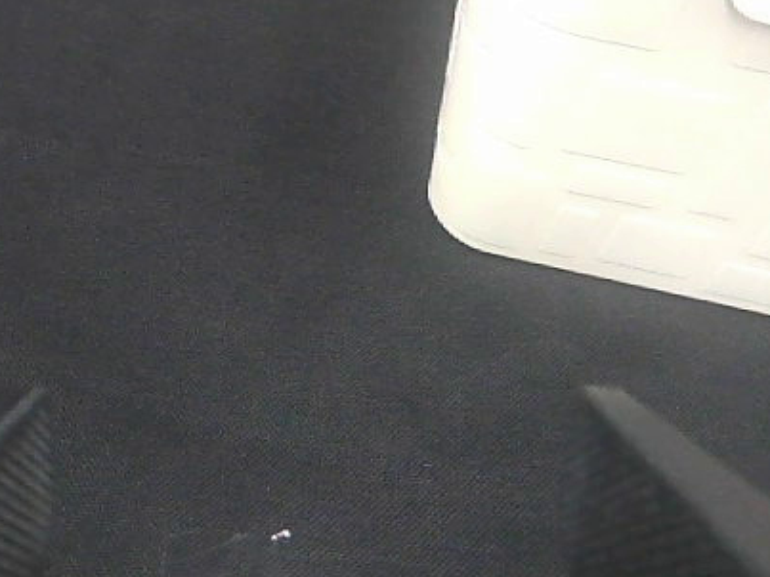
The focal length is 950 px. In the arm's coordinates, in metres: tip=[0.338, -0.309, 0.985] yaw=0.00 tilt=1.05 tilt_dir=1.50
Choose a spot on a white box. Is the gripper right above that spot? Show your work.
White box: pixel (690, 69)
Going straight down, the gripper lands: below the picture
Offset right in the picture ~ 0.145 m
Offset up in the picture ~ 0.189 m
Picture right, in the arm's axes = (cos(yaw), sin(yaw)) = (cos(0.00), sin(0.00)) = (1.000, 0.000)
Picture up, in the arm's axes = (-sin(yaw), cos(yaw)) = (0.000, 1.000)
Move = offset right * picture right + offset up * picture up = 0.145 * (1.000, 0.000) + 0.189 * (0.000, 1.000) = (0.145, 0.189) m
New position = tip + move = (0.338, -0.309) + (0.145, 0.189) = (0.483, -0.120) m
Length of the move = sqrt(0.145**2 + 0.189**2) = 0.238 m
Lined up (within 0.02 m)? 0.238 >= 0.02, so no
